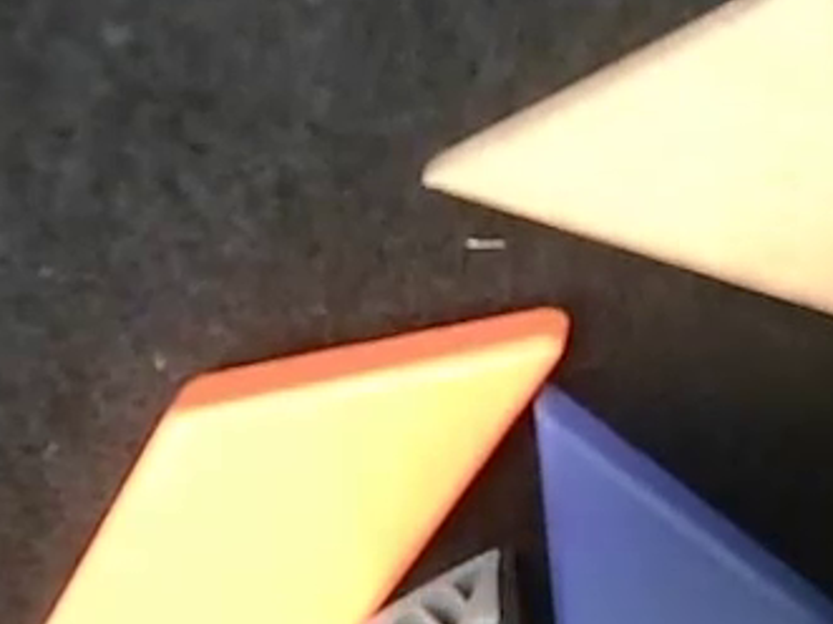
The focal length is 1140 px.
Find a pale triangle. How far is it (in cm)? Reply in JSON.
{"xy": [738, 164], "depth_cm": 9.0}
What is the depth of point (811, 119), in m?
0.088
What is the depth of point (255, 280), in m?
0.101
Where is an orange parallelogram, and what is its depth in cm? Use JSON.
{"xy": [275, 542], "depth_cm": 10.1}
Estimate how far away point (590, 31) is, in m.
0.092
